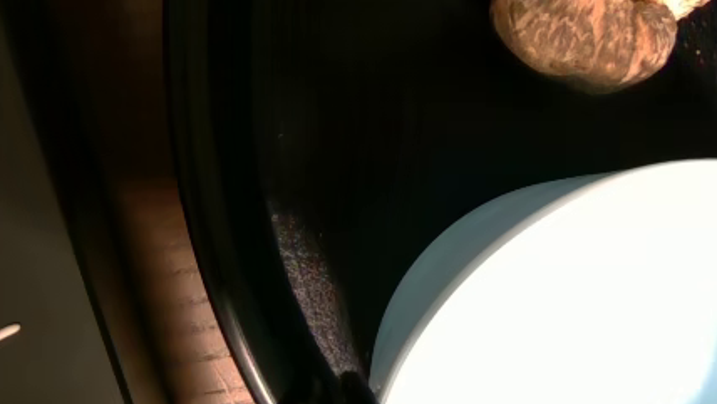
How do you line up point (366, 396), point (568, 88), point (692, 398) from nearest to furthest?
point (366, 396) → point (568, 88) → point (692, 398)

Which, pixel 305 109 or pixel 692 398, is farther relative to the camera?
pixel 692 398

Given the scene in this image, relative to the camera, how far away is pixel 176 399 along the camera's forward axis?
143 mm

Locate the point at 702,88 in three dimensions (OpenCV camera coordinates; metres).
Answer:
(0.089, -0.030, 0.146)

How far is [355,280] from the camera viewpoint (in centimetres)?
14.1

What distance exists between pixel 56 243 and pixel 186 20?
0.063 m

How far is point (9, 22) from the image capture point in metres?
0.115

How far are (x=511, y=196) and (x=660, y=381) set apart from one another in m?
0.075

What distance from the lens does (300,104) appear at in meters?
0.129

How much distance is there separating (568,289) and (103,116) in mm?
125

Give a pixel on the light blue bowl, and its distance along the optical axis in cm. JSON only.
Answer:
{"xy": [629, 344], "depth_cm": 15.6}

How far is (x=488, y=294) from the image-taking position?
14.3 centimetres

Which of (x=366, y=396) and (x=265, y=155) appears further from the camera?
(x=265, y=155)

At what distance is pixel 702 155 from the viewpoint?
0.150 meters

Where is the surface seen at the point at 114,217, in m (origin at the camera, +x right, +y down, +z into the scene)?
(-0.059, 0.004, 0.129)

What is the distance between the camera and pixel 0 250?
4.89 inches

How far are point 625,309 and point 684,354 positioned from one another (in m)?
0.026

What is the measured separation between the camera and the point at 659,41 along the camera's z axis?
11.4 cm
